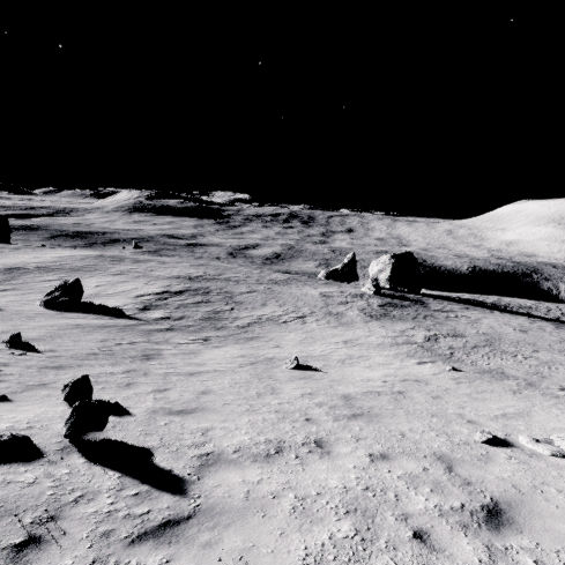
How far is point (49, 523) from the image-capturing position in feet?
13.0

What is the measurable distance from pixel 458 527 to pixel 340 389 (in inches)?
285

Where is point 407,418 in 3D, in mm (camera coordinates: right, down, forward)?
(3003, 3303, 9608)

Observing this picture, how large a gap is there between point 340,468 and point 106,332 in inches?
658

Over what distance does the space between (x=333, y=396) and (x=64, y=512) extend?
7.98m

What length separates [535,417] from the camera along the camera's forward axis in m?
10.4

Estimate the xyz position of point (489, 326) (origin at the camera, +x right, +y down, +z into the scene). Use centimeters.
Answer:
(1642, 343, 3125)

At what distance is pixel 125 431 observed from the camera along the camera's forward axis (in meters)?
6.74

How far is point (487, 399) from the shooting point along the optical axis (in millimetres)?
12149

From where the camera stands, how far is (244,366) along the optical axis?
579 inches

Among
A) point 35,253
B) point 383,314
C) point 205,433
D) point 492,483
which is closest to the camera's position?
point 492,483

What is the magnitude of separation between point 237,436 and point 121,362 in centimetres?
800

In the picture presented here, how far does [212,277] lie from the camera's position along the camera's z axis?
45.6 metres

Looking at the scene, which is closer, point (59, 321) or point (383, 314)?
point (59, 321)

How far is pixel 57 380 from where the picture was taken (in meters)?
9.96

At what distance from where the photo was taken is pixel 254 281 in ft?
151

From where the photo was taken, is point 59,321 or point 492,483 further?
point 59,321

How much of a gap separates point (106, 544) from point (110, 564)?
0.30m

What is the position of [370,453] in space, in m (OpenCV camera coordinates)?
(1.54, 3.04, 7.06)

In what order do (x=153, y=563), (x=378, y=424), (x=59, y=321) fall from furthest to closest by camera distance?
(x=59, y=321), (x=378, y=424), (x=153, y=563)

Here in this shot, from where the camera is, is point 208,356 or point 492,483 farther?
point 208,356

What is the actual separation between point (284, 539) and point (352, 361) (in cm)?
1385

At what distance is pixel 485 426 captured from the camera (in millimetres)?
9358
